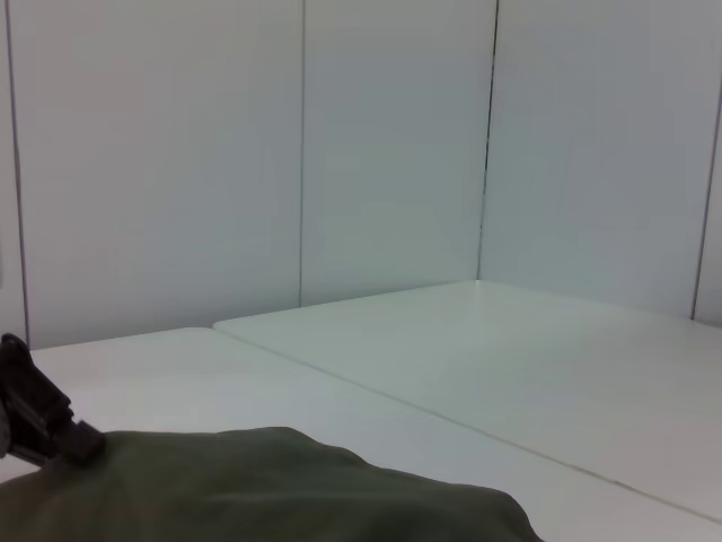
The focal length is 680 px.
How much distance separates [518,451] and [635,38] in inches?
30.25

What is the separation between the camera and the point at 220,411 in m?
0.619

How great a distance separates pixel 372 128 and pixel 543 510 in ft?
2.463

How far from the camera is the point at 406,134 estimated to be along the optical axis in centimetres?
114.0

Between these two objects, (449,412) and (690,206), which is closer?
(449,412)

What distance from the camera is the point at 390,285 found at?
1.180m

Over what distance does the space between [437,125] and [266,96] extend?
1.105 feet

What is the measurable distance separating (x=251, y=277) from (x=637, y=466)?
0.623 metres

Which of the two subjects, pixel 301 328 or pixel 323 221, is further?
pixel 323 221

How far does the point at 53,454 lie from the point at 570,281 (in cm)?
93.8

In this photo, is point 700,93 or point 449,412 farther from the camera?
point 700,93

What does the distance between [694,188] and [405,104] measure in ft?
1.508

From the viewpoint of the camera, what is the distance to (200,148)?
36.23 inches

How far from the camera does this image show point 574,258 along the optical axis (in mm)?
1168

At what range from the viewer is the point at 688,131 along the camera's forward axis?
101.8cm

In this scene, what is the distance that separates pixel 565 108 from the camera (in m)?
1.151

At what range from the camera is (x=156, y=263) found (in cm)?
91.1

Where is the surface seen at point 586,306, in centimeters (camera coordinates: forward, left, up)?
(111.6, -35.5, -5.6)

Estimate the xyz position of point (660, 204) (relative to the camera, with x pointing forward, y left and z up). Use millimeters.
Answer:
(1059, -449, 103)

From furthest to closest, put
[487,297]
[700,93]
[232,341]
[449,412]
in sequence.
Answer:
[487,297]
[700,93]
[232,341]
[449,412]

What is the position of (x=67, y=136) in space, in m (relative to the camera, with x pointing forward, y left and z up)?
(0.816, 0.356, 0.161)

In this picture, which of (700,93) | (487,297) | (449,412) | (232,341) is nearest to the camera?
(449,412)

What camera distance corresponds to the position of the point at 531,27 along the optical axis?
1.179 meters
